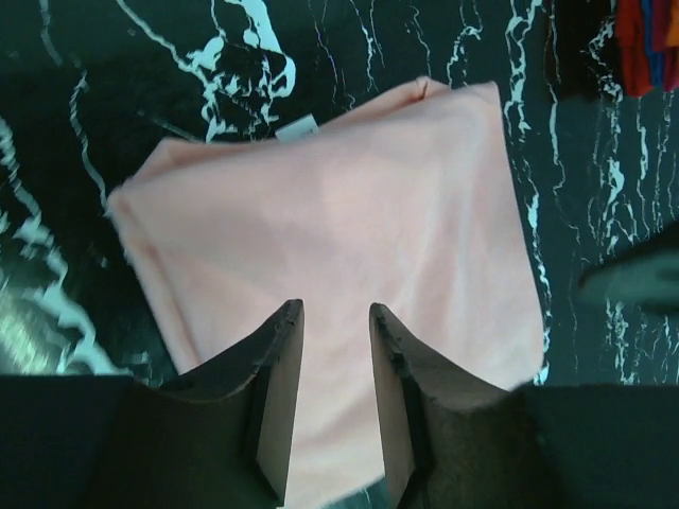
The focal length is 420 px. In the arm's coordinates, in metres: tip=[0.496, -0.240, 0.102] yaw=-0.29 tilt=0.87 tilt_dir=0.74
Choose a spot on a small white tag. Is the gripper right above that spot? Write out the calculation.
Small white tag: pixel (305, 126)
Going straight down, the gripper lands at: (270, 281)
Offset right in the picture ≈ 0.029 m
Offset up in the picture ≈ 0.078 m
Picture right, in the arm's axes = (cos(yaw), sin(yaw)) = (cos(-0.29), sin(-0.29)) = (0.958, -0.286)
Picture up, in the arm's axes = (-sin(yaw), cos(yaw)) = (0.286, 0.958)
Move = offset right × picture right + offset up × picture up = 0.029 × (0.958, -0.286) + 0.078 × (0.286, 0.958) = (0.050, 0.066) m
Target = tip + move = (0.496, -0.240) + (0.050, 0.066) = (0.546, -0.174) m
Length of the move = √(0.050² + 0.066²) = 0.083 m
Lined up (within 0.02 m)? 0.083 ≥ 0.02, so no
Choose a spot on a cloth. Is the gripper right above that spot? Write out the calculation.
Cloth: pixel (389, 209)
Going straight down, the gripper lands at: (270, 281)
Offset right in the picture ≈ 0.070 m
Offset up in the picture ≈ 0.034 m
Picture right, in the arm's axes = (cos(yaw), sin(yaw)) = (cos(-0.29), sin(-0.29)) = (0.958, -0.286)
Picture up, in the arm's axes = (-sin(yaw), cos(yaw)) = (0.286, 0.958)
Move = offset right × picture right + offset up × picture up = 0.070 × (0.958, -0.286) + 0.034 × (0.286, 0.958) = (0.077, 0.013) m
Target = tip + move = (0.496, -0.240) + (0.077, 0.013) = (0.573, -0.227) m
Length of the move = √(0.077² + 0.013²) = 0.078 m
Lined up (within 0.02 m)? 0.078 ≥ 0.02, so no
